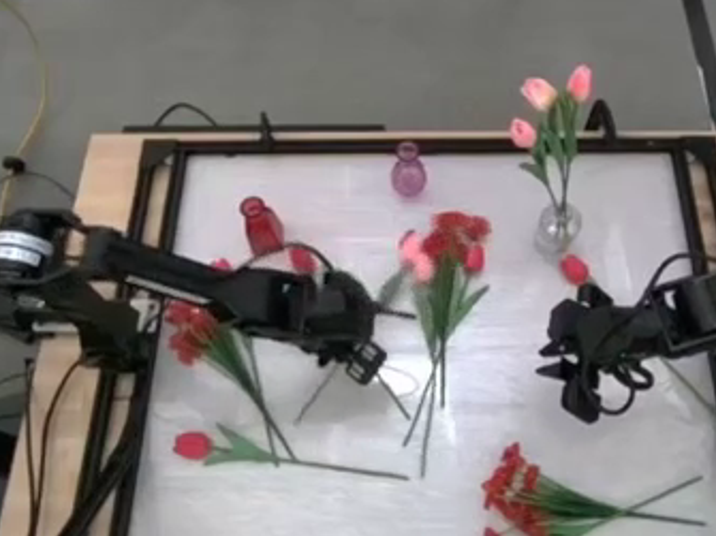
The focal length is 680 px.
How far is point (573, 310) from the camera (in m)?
0.83
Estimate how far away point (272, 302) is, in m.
0.79
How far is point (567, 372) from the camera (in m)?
0.86
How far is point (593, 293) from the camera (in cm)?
89.4
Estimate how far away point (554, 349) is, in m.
0.93
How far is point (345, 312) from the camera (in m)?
0.80
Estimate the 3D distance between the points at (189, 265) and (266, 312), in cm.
10.1
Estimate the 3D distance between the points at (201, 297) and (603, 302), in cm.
50.7
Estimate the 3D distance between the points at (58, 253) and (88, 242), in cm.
7.3
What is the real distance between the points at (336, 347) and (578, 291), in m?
0.33
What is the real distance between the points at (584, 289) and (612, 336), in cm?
17.3
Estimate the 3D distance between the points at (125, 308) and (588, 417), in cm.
61.5
